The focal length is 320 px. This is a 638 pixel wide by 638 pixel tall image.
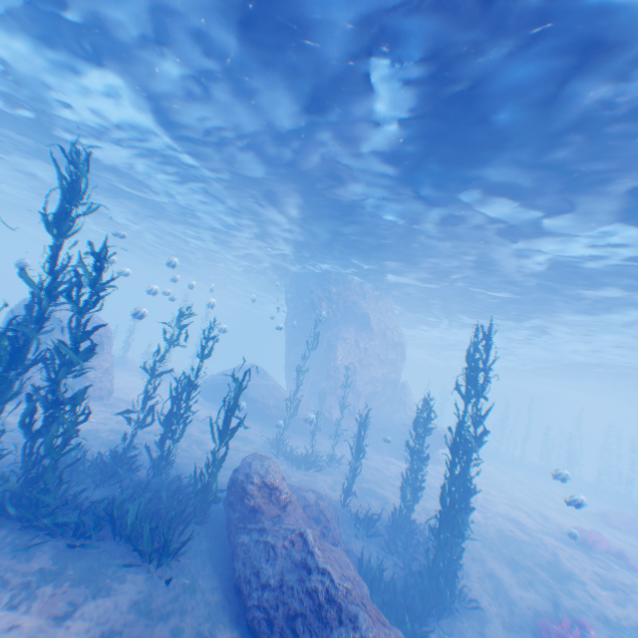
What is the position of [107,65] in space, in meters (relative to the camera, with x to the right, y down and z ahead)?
(-7.17, -8.59, 10.80)

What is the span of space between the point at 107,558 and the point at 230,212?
17.9m

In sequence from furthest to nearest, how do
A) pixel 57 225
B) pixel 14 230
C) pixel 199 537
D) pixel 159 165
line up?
pixel 14 230 → pixel 159 165 → pixel 199 537 → pixel 57 225

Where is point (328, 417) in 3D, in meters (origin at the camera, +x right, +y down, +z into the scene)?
(0.69, 7.12, 23.12)

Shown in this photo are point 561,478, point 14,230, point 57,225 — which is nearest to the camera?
point 57,225

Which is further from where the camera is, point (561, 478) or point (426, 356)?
point (426, 356)

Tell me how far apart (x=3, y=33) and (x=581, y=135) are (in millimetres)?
18336

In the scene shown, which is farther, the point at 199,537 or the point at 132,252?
the point at 132,252

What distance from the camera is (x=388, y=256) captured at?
792 inches

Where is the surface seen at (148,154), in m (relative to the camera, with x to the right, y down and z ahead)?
(-8.48, -8.19, 15.83)

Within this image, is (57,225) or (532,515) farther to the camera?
(532,515)

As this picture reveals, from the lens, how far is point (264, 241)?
23.7m

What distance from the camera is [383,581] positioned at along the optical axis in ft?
32.4

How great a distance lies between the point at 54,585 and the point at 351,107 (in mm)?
13190

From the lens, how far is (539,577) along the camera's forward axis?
11.9 m

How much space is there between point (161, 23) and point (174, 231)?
20.3 metres

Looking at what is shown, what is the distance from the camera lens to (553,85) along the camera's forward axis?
7551 millimetres

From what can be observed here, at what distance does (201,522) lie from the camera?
28.4 ft

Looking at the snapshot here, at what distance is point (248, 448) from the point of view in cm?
1639

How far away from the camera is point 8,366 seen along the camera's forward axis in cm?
717

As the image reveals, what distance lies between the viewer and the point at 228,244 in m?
26.8

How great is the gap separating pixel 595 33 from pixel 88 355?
12.9 meters

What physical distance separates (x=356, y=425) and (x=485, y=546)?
12.1 metres
